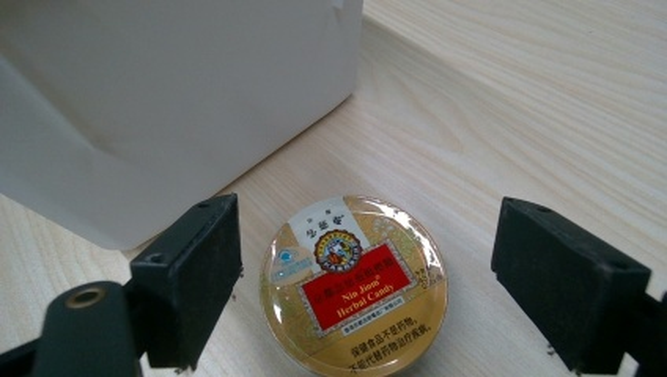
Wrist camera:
Question: From the camera, how far is the spot at column 401, row 352? I need it in inches. Just the number.
Answer: 4.4

Question: What's the depth of the spot at column 282, row 261 in this frame? I need it in inches. Just the number.
Answer: 5.2

Question: The spot at column 183, row 291 is how far from the camera? I need it in inches. Just the number.
Answer: 2.6

